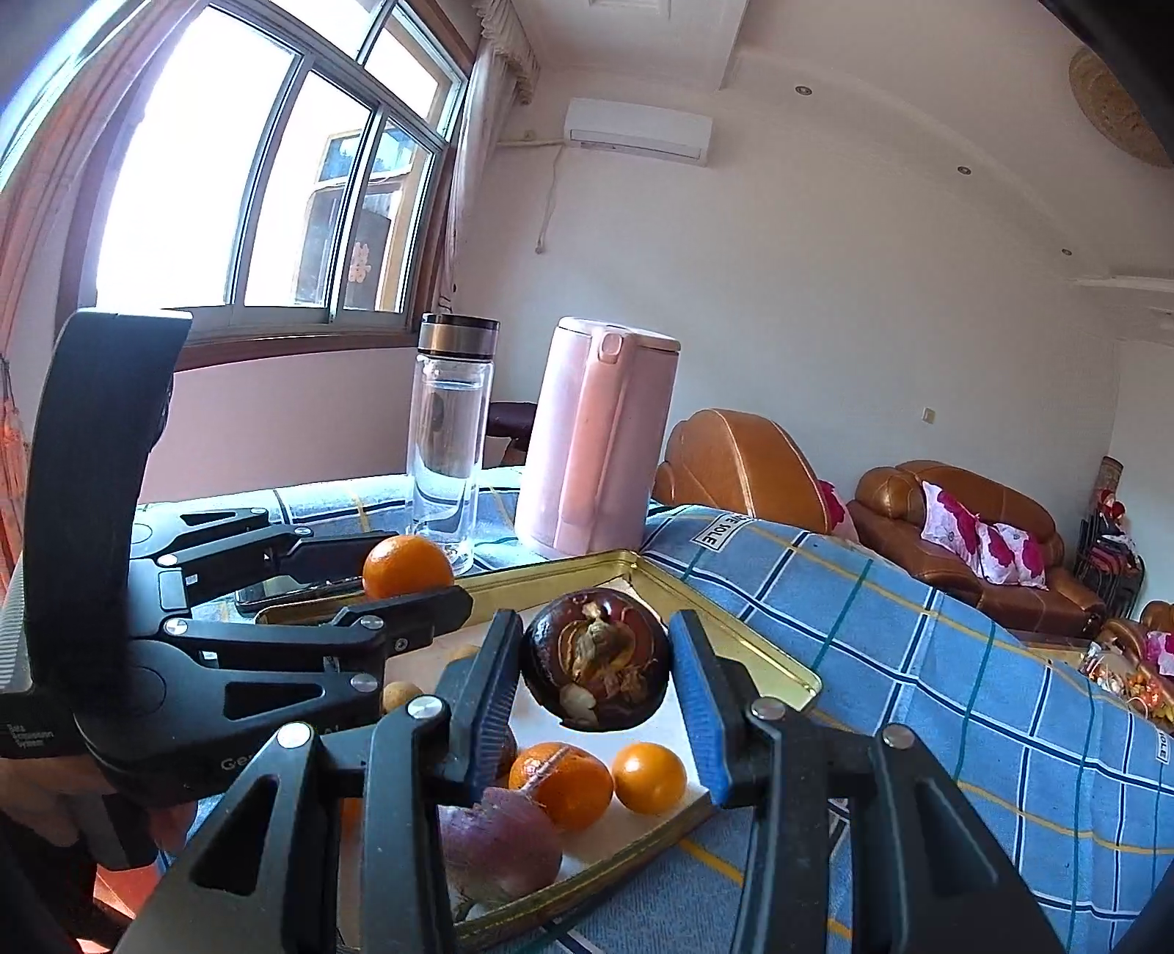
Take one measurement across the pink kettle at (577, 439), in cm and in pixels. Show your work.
Real size ≈ 12.4 cm
Endpoints: (533, 430), (659, 457)
Apparent size = √((659 - 533)² + (457 - 430)²) = 129 px
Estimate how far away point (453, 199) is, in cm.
173.0
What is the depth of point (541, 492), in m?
0.43
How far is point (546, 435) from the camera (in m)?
0.42
